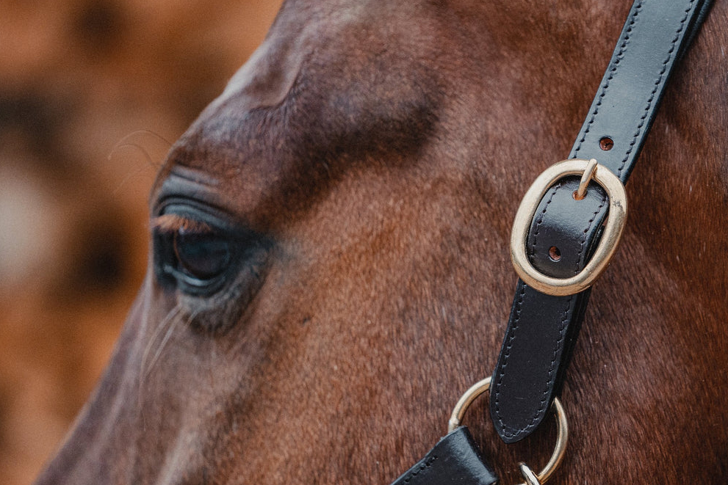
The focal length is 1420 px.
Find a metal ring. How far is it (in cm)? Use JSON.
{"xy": [600, 249], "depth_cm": 53.2}
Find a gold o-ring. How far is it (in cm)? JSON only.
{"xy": [554, 454], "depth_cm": 55.9}
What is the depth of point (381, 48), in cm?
59.9
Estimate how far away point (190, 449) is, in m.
0.635
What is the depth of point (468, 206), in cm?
57.9
